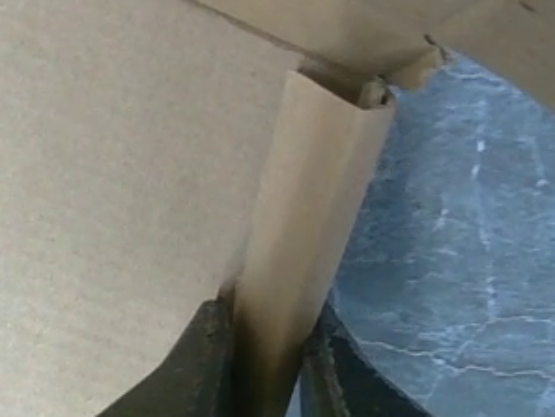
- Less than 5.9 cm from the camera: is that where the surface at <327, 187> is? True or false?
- false
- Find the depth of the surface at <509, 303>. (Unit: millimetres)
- 155 mm
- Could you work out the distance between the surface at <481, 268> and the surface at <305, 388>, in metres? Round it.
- 0.05 m
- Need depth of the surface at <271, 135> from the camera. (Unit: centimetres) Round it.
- 15 cm
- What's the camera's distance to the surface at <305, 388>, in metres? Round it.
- 0.12 m
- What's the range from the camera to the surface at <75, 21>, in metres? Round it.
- 0.14 m
